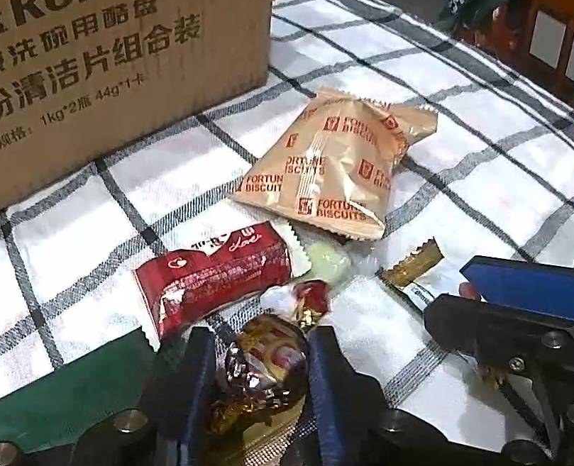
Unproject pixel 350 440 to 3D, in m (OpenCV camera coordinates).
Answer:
(0.013, 0.040, 0.077)

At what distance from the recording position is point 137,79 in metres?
0.18

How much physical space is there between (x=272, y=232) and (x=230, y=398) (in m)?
0.06

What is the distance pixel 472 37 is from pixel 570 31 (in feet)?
0.46

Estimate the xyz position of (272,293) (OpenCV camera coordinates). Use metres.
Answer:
(-0.005, 0.021, 0.150)

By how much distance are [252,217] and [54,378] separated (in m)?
0.10

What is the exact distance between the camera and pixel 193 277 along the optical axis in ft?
0.46

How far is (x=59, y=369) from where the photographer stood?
4.77 inches

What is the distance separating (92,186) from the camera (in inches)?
7.27

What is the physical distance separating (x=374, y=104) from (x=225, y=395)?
126 mm

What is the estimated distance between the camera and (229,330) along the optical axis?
0.15 meters

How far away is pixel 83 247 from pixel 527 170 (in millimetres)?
225

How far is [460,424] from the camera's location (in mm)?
129

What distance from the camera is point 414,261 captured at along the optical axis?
0.16 metres

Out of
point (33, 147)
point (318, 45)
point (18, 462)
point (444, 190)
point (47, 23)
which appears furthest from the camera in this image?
point (318, 45)

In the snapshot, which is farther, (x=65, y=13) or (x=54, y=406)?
(x=65, y=13)

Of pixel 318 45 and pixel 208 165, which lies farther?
pixel 318 45

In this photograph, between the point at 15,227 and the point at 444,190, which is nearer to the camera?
the point at 15,227

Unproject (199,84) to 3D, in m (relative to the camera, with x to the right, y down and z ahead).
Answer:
(-0.043, -0.075, 0.206)

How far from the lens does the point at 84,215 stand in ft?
0.57

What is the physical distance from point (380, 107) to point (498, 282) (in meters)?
0.09

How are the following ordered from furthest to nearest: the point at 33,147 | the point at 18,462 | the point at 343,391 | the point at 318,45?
the point at 318,45 → the point at 33,147 → the point at 343,391 → the point at 18,462

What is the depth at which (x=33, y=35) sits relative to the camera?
128 millimetres
